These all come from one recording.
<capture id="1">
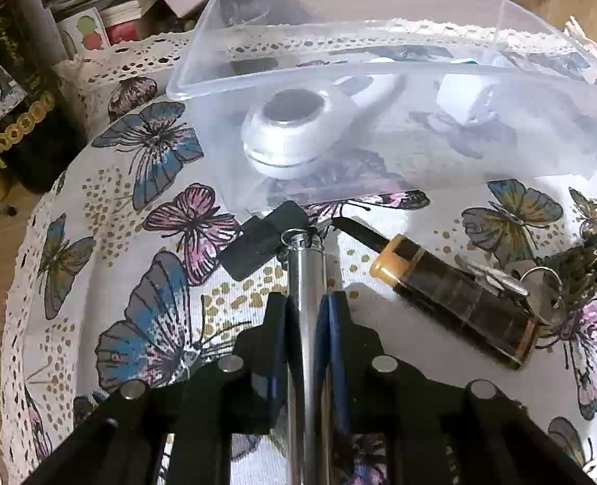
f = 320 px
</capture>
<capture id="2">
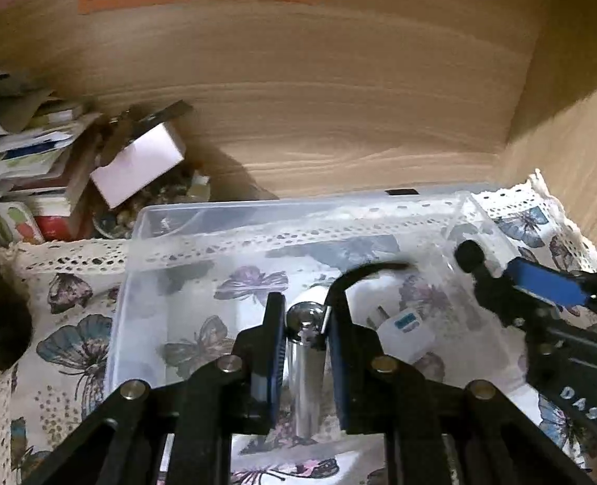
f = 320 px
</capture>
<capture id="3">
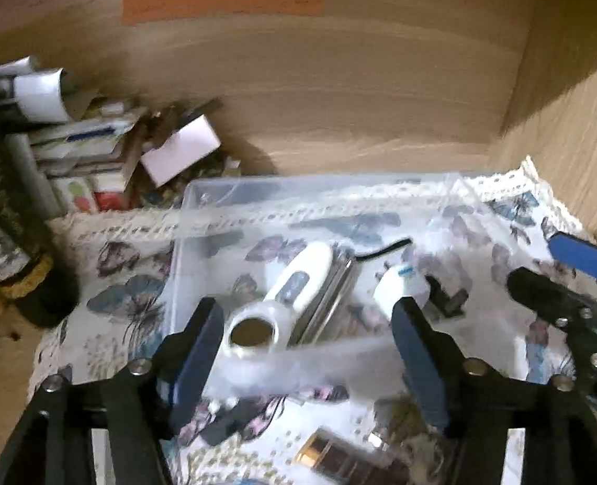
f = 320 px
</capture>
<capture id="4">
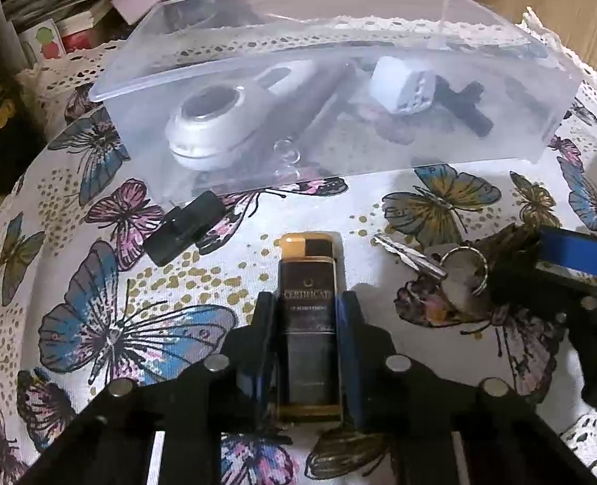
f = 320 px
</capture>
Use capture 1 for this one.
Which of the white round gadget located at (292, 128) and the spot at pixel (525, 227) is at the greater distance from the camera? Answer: spot at pixel (525, 227)
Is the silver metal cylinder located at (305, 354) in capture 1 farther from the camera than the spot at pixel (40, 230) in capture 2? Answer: Nope.
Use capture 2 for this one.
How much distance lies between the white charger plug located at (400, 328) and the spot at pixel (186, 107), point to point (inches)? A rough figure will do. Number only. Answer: 10
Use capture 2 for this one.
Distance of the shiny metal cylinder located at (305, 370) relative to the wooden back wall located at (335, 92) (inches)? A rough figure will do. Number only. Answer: 11
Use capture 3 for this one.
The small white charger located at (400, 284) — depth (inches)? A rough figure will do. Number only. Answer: 9
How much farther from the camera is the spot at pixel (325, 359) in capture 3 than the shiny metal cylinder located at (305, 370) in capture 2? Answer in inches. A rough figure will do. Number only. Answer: 2
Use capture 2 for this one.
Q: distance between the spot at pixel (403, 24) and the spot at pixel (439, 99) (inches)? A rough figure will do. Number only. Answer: 4
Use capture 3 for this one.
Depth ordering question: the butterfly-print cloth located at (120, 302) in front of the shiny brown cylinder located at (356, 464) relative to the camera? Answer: Nope.
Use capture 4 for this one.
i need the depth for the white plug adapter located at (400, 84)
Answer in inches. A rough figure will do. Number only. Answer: 5
